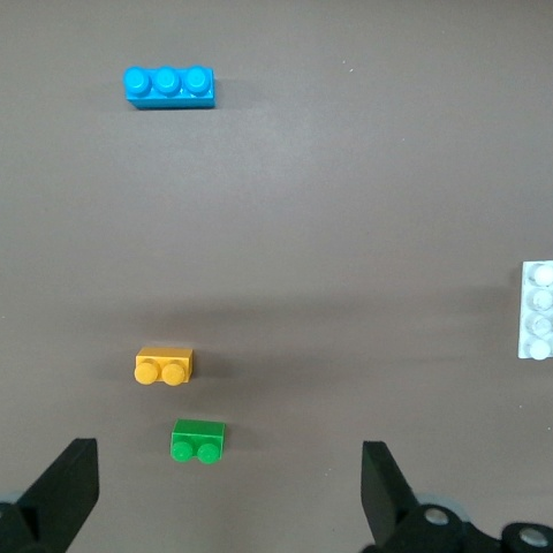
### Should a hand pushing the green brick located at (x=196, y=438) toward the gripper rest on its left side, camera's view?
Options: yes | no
yes

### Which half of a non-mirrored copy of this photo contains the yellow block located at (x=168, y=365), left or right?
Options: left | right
left

